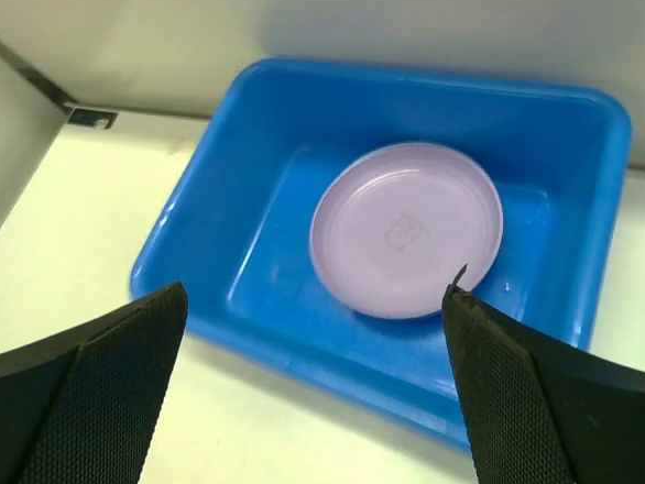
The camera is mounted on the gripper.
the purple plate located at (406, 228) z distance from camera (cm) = 47.4
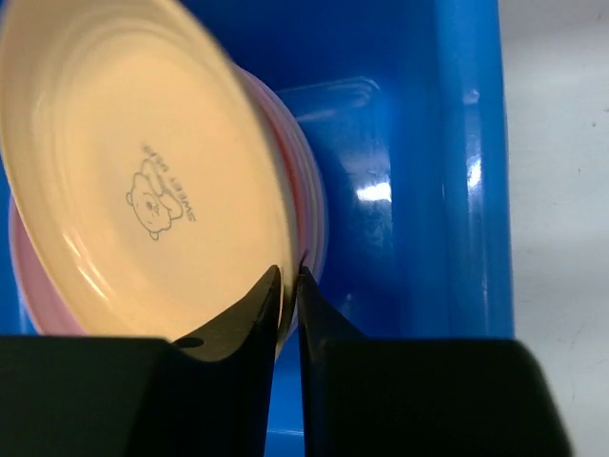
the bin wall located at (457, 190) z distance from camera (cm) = 12.6
